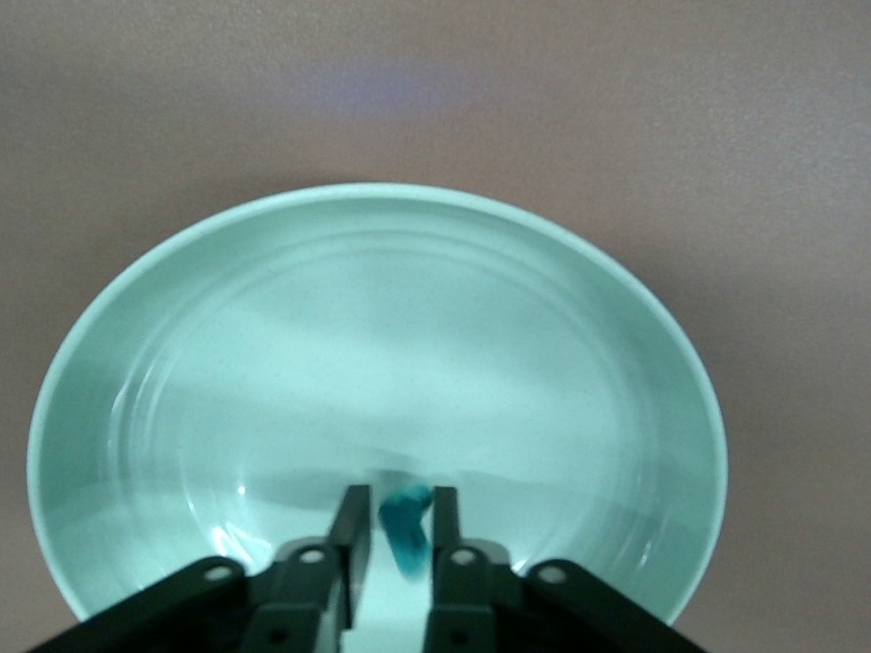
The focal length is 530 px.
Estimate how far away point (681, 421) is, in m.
0.150
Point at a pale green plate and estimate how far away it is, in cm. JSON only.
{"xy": [380, 340], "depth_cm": 15.6}
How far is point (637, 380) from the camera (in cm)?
15.2
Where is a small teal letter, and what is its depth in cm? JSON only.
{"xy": [404, 533], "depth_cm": 15.9}
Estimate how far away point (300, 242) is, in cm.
13.8
